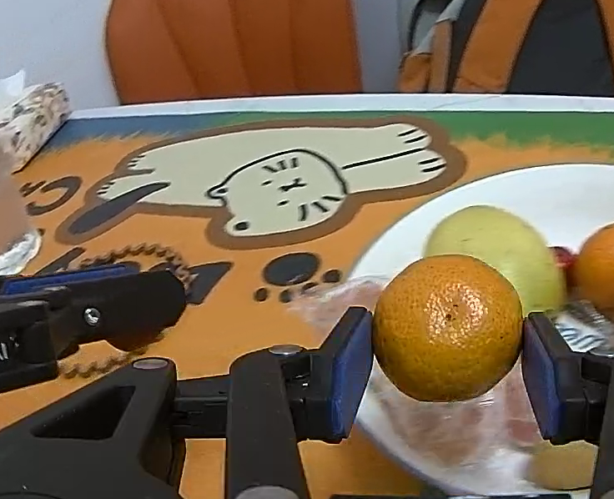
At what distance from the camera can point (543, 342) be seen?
0.374ft

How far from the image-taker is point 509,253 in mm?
245

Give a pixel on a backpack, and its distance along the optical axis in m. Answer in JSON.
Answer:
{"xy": [551, 32], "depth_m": 0.647}

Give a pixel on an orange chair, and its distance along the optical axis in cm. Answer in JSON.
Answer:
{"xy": [234, 7], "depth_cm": 110.9}

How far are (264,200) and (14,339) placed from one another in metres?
0.326

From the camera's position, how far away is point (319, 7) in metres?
1.025

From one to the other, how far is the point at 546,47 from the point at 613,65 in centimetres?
8.4

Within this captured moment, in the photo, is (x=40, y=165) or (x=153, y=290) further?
(x=40, y=165)

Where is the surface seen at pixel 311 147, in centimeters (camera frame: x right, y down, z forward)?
(0.3, -8.3, 50.8)

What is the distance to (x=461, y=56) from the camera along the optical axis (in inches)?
27.48

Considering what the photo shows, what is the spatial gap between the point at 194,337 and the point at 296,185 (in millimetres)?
156

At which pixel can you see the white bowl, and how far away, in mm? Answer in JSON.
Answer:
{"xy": [601, 191], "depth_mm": 300}

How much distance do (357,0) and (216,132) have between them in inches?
25.84

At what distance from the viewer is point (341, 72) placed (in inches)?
41.73

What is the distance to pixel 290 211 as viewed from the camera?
0.437m

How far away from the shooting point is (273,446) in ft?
0.244

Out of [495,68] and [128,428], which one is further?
[495,68]

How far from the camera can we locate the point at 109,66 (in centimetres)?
111.4

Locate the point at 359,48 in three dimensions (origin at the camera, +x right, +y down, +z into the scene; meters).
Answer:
(0.084, -0.348, 1.044)

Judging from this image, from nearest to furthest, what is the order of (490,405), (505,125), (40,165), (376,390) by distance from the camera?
1. (490,405)
2. (376,390)
3. (505,125)
4. (40,165)

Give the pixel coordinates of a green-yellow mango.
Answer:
(500,254)
